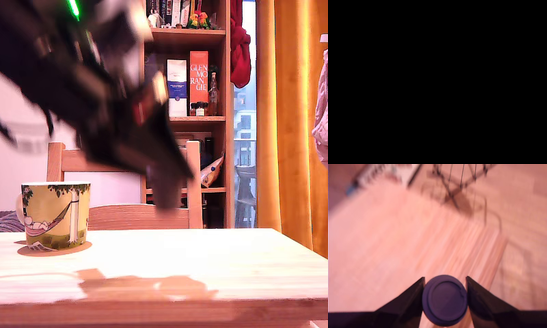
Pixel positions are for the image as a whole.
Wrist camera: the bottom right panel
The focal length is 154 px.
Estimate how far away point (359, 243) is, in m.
0.228
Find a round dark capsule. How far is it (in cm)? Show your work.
Pixel: (445, 299)
Opposite edges: (422, 300), (466, 300)
Apparent span = 466 - 422 = 44 px
Physical span ≈ 3.1 cm
Depth = focal length × physical span / apparent span = 154 × 3.1 / 44 = 10.9 cm
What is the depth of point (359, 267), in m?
0.211
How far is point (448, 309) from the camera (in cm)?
10.5
